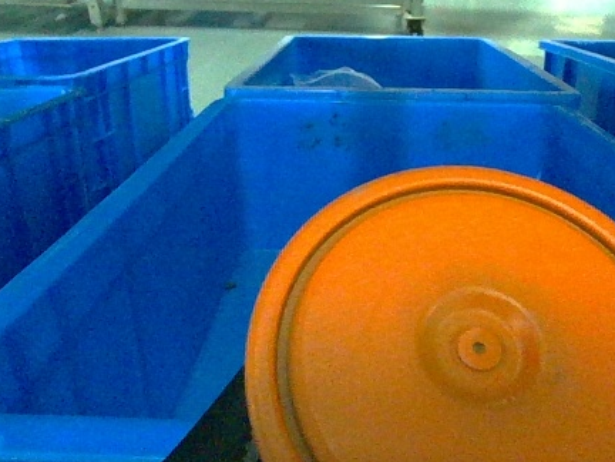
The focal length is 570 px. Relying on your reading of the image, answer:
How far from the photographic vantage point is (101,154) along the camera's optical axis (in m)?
0.685

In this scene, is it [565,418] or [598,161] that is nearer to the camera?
[565,418]

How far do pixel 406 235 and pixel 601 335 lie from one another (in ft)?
0.080

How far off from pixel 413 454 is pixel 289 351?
0.057 ft

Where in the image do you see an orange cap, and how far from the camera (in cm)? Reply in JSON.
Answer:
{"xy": [474, 354], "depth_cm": 6.3}

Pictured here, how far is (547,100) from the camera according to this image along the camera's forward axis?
0.513m

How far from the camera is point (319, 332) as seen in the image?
0.065 m

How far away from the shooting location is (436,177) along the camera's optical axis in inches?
2.67

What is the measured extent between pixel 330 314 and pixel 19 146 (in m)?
0.486

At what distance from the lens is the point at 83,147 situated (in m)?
0.606

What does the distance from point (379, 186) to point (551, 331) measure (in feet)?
0.085

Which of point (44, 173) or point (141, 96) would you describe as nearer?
point (44, 173)

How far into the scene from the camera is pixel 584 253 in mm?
64

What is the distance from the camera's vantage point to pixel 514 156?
1.744ft

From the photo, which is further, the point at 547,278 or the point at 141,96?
the point at 141,96

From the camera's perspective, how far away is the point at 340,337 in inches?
2.53

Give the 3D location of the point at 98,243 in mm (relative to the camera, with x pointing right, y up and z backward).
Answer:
(-92, -5, -262)

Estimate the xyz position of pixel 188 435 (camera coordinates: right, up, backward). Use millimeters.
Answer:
(-14, -24, -70)
